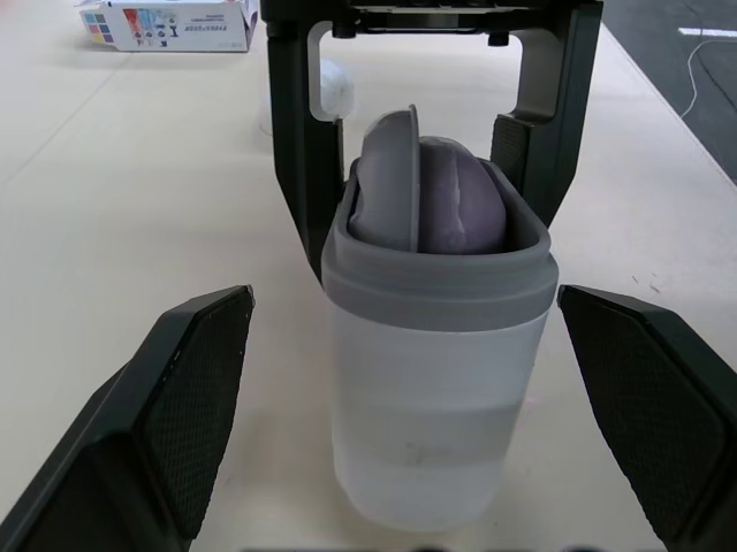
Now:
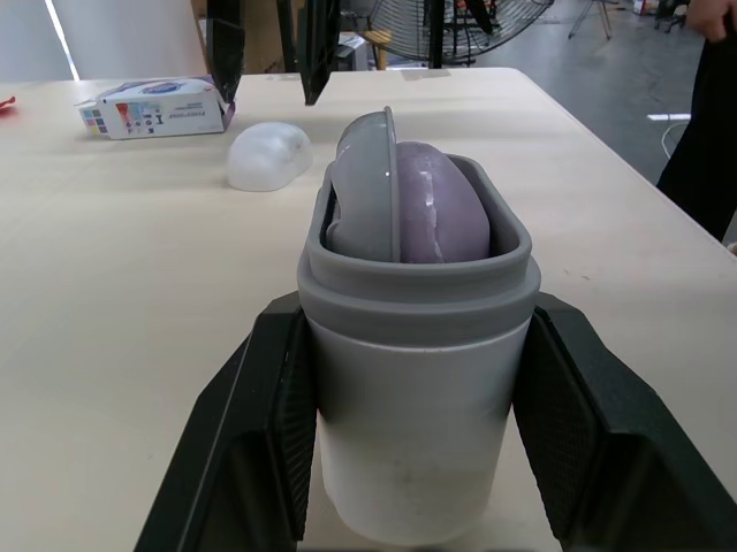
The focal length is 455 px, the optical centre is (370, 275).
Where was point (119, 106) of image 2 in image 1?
[126, 12]
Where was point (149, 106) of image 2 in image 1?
[162, 14]
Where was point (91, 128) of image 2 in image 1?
[94, 35]
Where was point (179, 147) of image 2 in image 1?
[197, 68]
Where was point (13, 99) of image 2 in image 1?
out of view
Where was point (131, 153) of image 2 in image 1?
[143, 71]
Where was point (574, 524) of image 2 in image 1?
on the gripper
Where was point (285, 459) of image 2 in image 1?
on the gripper
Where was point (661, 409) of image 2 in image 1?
on the gripper
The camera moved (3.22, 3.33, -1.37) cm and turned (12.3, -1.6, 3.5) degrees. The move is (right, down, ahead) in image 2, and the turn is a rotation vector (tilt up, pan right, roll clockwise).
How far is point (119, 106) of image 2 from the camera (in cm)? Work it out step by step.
Match in image 1: (126, 12)
Lens distortion: small
Corrected for the turn = (126, 12) rotated by (-12.3, 1.6, -3.5) degrees = (151, 145)
Disparity in y = 145 - 106 = 39 px
Pixels from centre = 145 - 275 = -130 px
Depth = (focal length · move down - pixels from centre · move ahead) / disparity = (455 · 3.33 - (-130) · (-1.37)) / 39 = (1515.15 - 178.1) / 39 = 1337.05 / 39 = 34.3 cm
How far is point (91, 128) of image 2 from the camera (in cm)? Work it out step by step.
Match in image 1: (94, 35)
Lens distortion: small
Corrected for the turn = (94, 35) rotated by (-12.3, 1.6, -3.5) degrees = (122, 166)
Disparity in y = 166 - 128 = 38 px
Pixels from centre = 166 - 275 = -109 px
Depth = (focal length · move down - pixels from centre · move ahead) / disparity = (455 · 3.33 - (-109) · (-1.37)) / 38 = (1515.15 - 149.33) / 38 = 1365.82 / 38 = 35.9 cm
